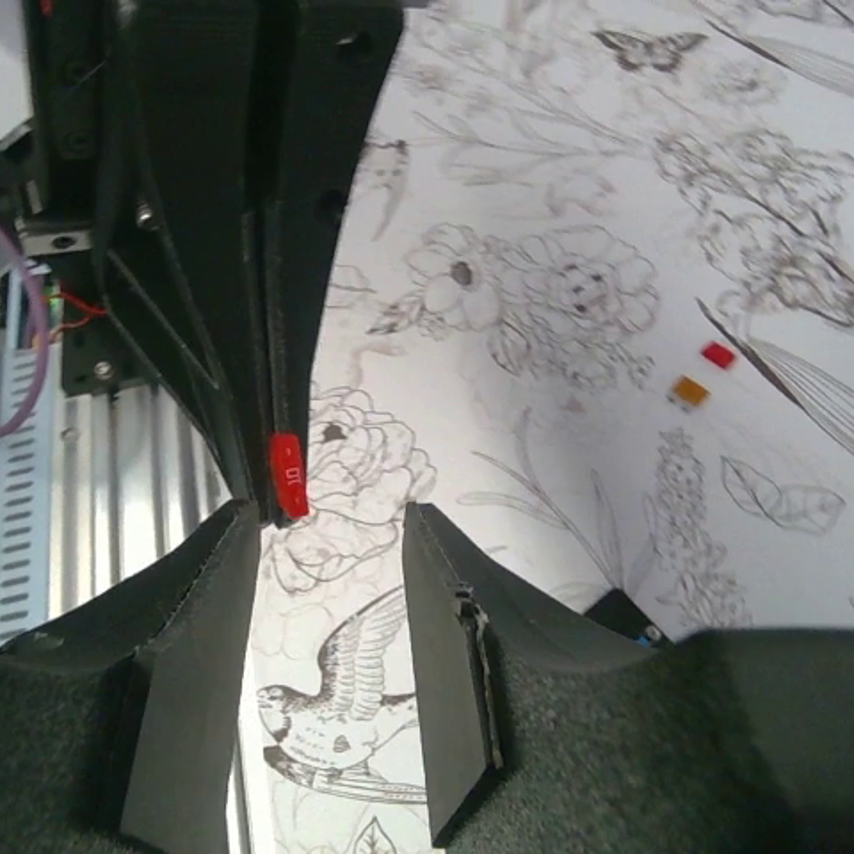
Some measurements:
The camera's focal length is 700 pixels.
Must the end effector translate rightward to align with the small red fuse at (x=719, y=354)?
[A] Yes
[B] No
A
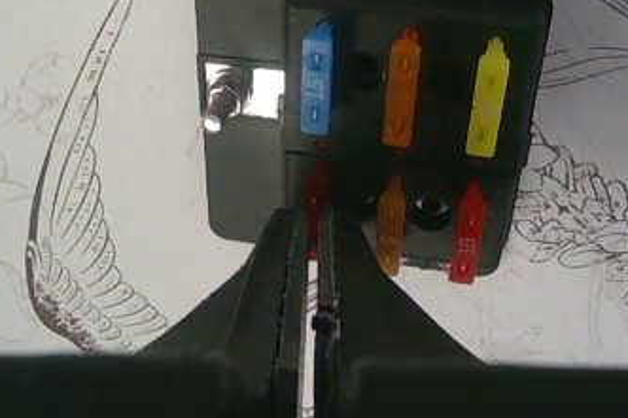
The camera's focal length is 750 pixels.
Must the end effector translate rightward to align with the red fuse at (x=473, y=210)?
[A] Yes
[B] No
A
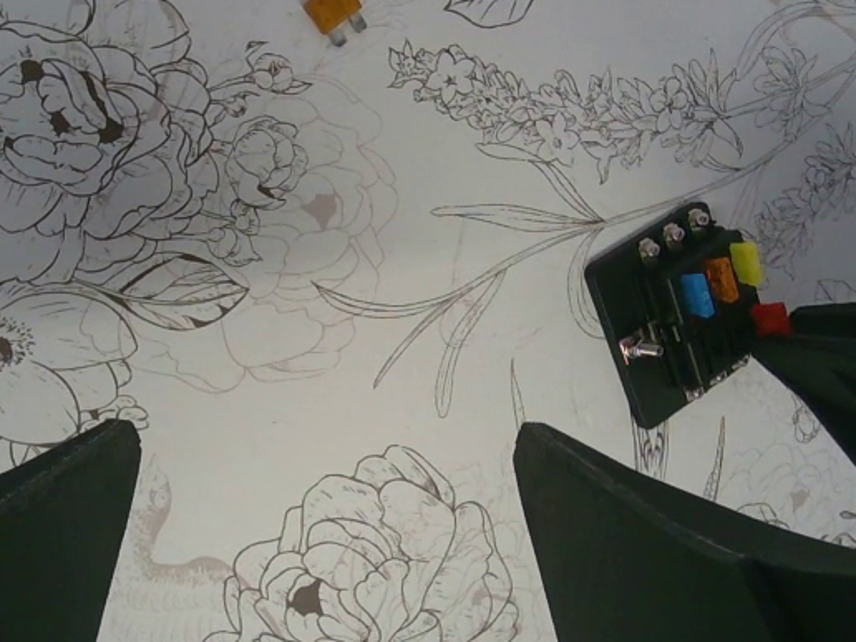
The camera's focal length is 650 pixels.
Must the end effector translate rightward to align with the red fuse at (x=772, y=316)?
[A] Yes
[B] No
A
